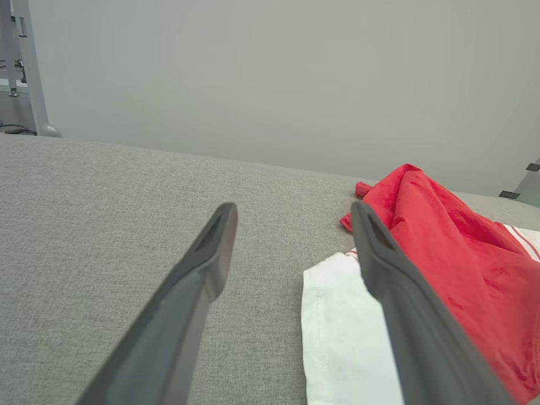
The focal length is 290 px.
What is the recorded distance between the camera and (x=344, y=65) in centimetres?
56.1

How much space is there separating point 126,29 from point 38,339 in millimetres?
541

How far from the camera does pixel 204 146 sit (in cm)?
66.1

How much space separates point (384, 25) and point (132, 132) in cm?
55.8

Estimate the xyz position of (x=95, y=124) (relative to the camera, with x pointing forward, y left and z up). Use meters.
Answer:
(0.627, 0.376, 0.169)

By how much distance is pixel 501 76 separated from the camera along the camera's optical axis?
57.5 centimetres

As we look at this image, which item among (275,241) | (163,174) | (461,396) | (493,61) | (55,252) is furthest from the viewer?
(493,61)

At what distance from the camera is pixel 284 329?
0.214 m

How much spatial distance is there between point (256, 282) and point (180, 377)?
0.592ft

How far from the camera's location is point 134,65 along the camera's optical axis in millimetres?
558

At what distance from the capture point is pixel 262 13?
50.7 cm

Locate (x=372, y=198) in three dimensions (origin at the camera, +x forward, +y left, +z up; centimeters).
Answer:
(34.7, -12.5, 0.5)

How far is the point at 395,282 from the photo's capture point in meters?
0.072

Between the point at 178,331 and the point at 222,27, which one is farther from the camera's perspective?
the point at 222,27

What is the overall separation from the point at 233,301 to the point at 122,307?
0.077 metres

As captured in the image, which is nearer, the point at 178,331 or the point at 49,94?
the point at 178,331

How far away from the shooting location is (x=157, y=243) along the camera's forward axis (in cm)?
25.7

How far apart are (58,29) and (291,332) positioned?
25.77 inches

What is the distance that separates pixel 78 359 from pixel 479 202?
593mm

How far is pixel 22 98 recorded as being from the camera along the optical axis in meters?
1.252

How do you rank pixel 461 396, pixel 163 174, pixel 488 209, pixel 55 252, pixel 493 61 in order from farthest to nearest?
pixel 493 61 > pixel 488 209 > pixel 163 174 > pixel 55 252 > pixel 461 396

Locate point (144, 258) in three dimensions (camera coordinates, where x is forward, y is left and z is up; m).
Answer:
(0.241, 0.103, -0.045)

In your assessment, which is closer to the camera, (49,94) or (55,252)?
(55,252)
